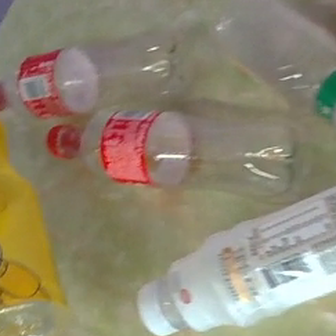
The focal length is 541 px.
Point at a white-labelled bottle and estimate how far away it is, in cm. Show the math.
Location: (294, 249)
Edge pixels: (263, 216), (298, 305)
Size in pixels = sqrt((298 - 263)^2 + (305 - 216)^2) = 96 px
Actual size ≈ 6.0 cm
Distance = focal length * actual size / size in pixels = 541 * 6.0 / 96 = 33.8 cm
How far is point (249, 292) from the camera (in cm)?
33.4
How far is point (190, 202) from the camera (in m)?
0.448
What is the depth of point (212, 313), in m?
0.349
